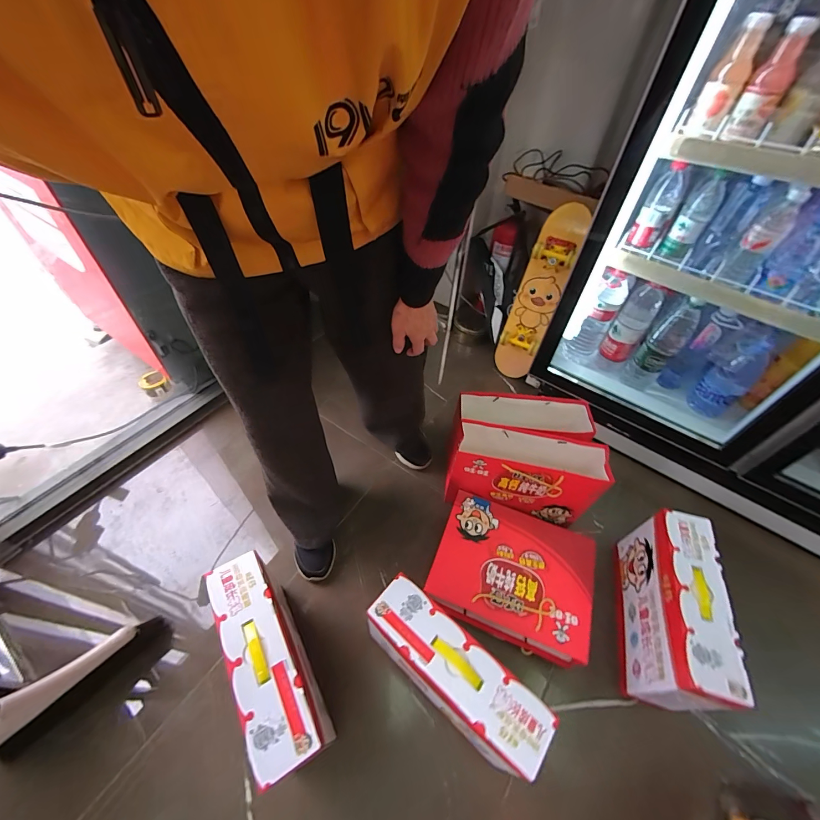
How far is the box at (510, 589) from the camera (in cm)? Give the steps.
Opposite edges: (433, 558), (592, 616)
Real size ≈ 40.7 cm
Size in the image = √((592 - 433)² + (616 - 558)²) = 169 px
Focal length ≈ 360 px
Depth = focal length × real size / size in the image = 360 × 40.7 / 169 = 86.7 cm
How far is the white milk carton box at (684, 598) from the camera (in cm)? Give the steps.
Opposite edges: (674, 510), (689, 711)
Real size ≈ 43.1 cm
Size in the image = √((689 - 674)² + (711 - 510)²) = 202 px
Depth = focal length × real size / size in the image = 360 × 43.1 / 202 = 76.8 cm
